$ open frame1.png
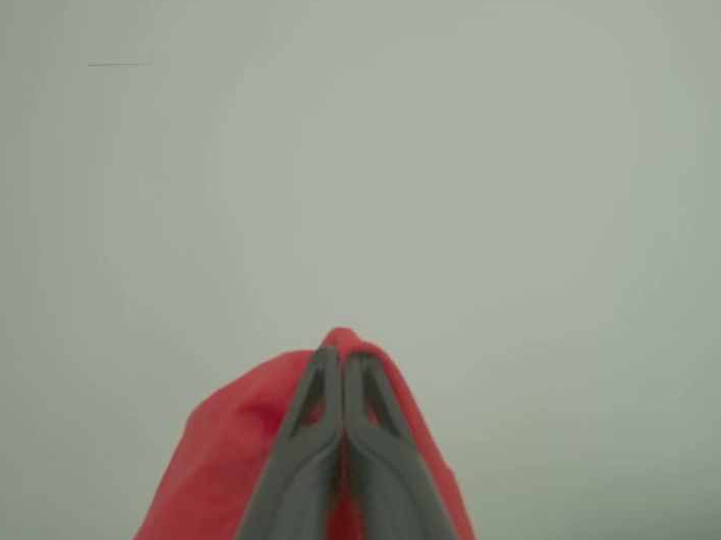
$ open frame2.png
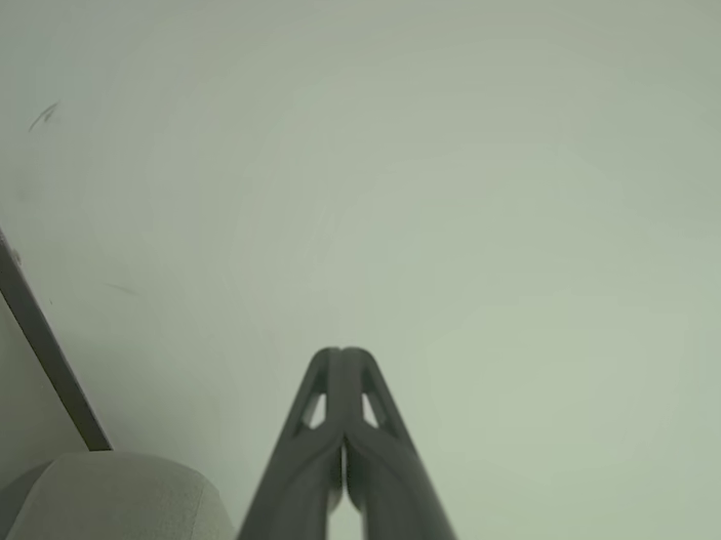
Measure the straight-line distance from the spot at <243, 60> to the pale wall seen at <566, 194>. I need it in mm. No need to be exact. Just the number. 314
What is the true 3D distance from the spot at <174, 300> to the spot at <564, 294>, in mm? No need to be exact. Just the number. 414
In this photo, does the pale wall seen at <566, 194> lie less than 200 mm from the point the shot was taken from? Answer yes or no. No.
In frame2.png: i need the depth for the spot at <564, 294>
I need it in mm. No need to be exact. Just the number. 517
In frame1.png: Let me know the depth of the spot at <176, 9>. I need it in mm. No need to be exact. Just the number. 608
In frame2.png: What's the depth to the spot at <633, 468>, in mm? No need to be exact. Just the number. 627
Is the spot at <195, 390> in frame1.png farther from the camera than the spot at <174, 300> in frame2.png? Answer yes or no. Yes.
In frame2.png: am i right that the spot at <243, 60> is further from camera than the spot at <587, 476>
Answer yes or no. No.
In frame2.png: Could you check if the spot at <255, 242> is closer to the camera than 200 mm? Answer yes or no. No.
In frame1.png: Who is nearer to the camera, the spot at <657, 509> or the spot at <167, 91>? spot at <167, 91>
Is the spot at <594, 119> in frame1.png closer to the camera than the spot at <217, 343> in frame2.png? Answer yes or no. No.
